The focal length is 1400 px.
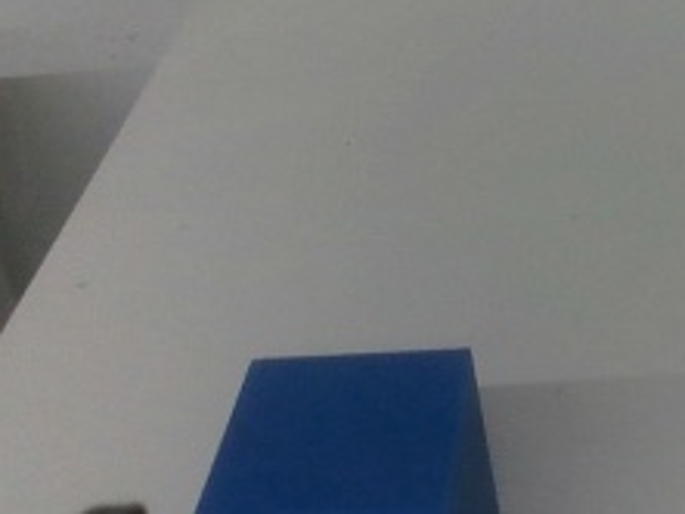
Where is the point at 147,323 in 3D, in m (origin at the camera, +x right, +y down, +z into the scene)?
(-0.055, 0.019, 0.416)

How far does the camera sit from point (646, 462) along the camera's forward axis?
32.7 centimetres

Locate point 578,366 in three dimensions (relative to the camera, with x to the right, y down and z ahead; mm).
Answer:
(61, 29, 362)

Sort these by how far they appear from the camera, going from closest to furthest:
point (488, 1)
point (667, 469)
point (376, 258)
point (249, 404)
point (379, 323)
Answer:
point (249, 404) < point (667, 469) < point (379, 323) < point (376, 258) < point (488, 1)

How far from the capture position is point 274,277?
42.5 cm

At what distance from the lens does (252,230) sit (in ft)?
1.48

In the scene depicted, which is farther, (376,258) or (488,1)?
(488,1)

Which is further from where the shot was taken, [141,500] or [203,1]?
[203,1]

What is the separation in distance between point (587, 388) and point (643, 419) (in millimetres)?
19

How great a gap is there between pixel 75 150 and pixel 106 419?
0.32 m

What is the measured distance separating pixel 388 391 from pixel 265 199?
0.639 ft

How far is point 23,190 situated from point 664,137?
0.35 meters

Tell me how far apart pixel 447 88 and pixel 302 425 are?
10.14 inches

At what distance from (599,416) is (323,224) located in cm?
13.3

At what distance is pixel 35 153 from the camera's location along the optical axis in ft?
2.26

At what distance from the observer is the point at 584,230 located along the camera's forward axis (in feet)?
1.37

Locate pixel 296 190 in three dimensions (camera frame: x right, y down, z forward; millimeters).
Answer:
(-15, -22, 467)

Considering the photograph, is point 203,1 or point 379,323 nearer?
point 379,323

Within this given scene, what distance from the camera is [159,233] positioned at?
45.7 cm

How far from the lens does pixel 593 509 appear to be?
31.8 cm

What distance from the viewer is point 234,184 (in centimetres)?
47.7

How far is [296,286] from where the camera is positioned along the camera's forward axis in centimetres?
41.8

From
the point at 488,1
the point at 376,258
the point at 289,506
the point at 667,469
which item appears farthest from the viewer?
the point at 488,1
